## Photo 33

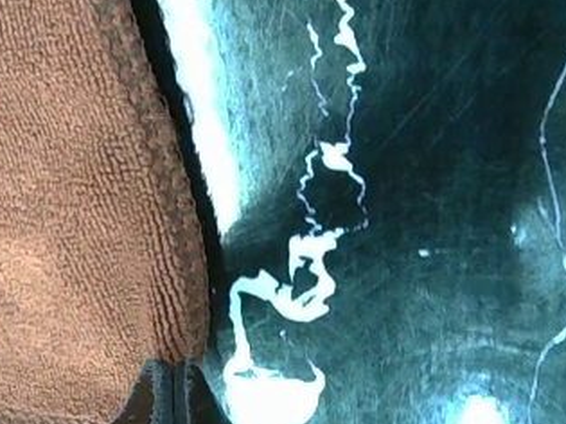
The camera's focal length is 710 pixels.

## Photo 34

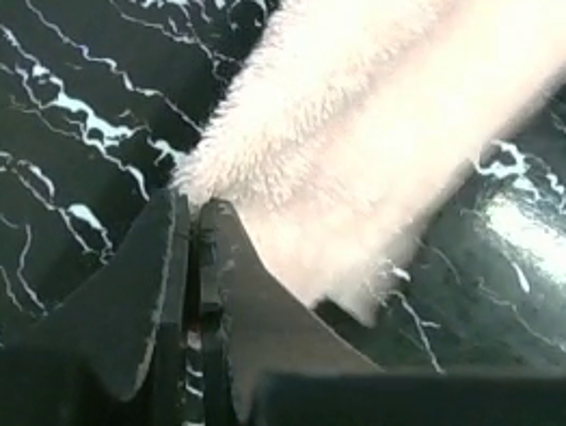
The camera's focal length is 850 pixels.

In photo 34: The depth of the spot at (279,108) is 145 millimetres.
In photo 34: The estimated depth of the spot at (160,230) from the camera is 117 millimetres.
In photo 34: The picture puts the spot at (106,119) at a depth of 564 millimetres.
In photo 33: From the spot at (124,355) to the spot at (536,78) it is 100 millimetres.
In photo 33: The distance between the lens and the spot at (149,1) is 123 millimetres.
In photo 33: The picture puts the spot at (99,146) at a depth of 135 millimetres.
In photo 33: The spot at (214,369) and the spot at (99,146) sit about 58 millimetres from each other.
